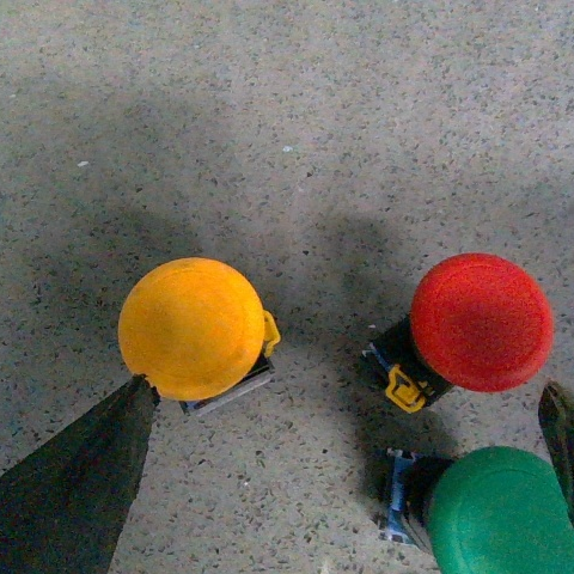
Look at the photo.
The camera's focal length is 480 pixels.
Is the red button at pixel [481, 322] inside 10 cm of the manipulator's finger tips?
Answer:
Yes.
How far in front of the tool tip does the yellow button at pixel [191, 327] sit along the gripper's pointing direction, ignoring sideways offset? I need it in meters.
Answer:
0.021 m.
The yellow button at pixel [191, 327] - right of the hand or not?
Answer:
No.
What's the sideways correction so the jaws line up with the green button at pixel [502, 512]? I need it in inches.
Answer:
1.4 in right.
